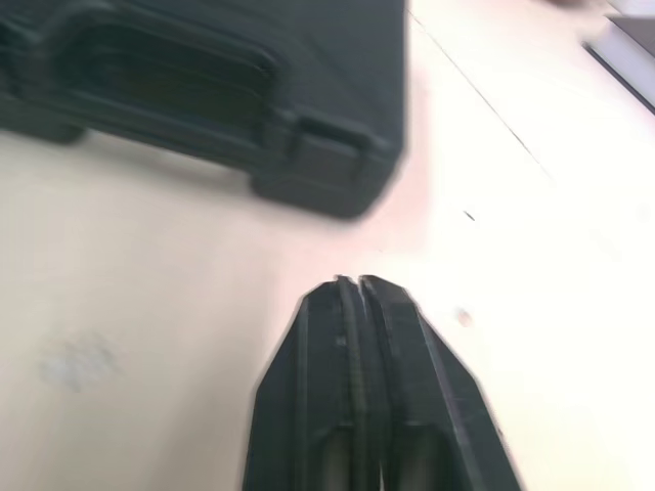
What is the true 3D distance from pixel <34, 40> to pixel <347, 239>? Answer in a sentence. The actual distance between pixel <34, 40> and pixel <347, 239> is close to 15.2 cm.
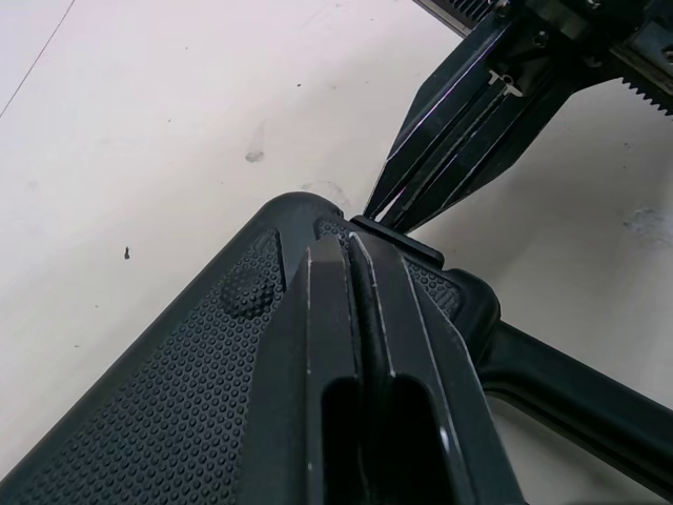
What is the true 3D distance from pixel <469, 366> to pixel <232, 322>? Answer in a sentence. The actual distance between pixel <469, 366> and pixel <232, 322> is close to 5.7 cm.
